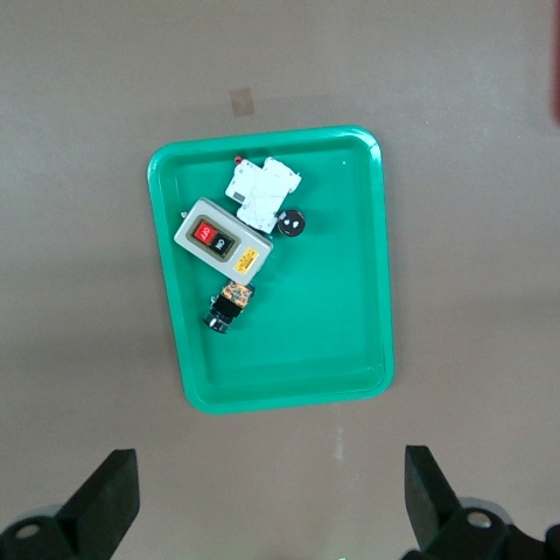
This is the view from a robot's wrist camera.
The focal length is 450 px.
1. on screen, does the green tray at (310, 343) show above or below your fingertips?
above
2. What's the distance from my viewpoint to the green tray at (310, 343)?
58.5cm
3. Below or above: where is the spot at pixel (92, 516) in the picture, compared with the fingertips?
below
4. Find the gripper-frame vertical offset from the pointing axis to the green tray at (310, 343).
down 5.0cm
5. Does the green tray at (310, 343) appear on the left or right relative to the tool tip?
right
